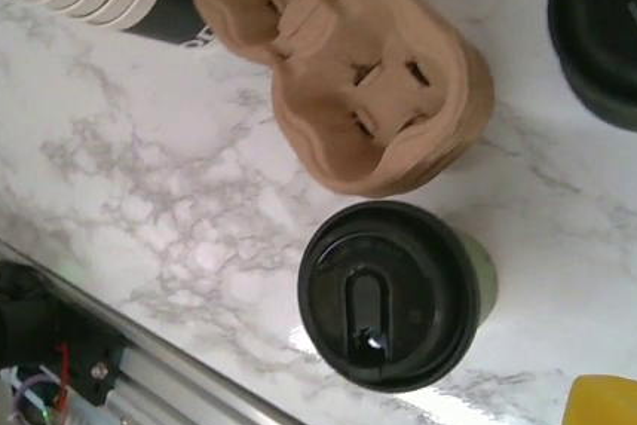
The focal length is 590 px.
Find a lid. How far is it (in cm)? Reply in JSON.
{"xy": [389, 293], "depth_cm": 25.8}
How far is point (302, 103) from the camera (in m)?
0.354
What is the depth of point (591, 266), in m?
0.324
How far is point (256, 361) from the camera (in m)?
0.441
